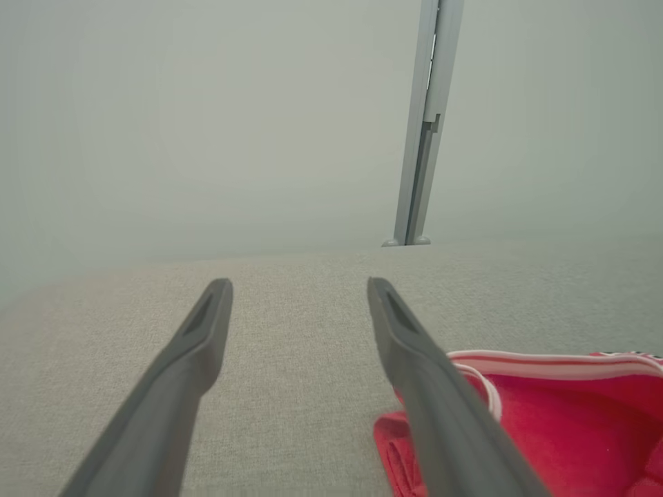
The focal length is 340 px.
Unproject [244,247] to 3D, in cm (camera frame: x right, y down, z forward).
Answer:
(-18.8, -0.2, 72.6)

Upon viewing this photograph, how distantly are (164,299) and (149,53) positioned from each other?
18.03 inches

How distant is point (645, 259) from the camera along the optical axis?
17.33 inches

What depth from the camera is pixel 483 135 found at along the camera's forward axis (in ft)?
2.343

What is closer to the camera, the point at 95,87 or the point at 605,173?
the point at 95,87

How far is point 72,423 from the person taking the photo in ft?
0.680

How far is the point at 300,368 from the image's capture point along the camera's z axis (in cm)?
25.6

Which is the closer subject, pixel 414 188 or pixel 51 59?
pixel 51 59

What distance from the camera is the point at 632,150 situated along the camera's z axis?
77.1cm

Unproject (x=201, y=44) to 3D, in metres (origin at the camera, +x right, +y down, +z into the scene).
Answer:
(-0.219, -0.345, 0.561)

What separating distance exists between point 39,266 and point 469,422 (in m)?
0.887

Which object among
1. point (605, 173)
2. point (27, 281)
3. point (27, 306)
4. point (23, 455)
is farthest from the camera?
point (605, 173)

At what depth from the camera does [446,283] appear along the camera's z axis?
14.56 inches

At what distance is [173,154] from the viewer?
62.3 cm

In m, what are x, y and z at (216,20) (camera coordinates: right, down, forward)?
(-0.189, -0.378, 0.551)

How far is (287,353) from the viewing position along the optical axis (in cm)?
27.0

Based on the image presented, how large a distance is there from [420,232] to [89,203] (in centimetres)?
70.2

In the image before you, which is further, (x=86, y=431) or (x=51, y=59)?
(x=51, y=59)

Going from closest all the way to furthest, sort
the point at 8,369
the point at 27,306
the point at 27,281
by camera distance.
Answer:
the point at 8,369
the point at 27,306
the point at 27,281

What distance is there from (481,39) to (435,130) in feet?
0.554

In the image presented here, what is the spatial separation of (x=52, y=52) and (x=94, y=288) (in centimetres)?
44.8

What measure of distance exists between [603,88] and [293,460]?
0.885 meters

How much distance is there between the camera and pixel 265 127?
0.634 m
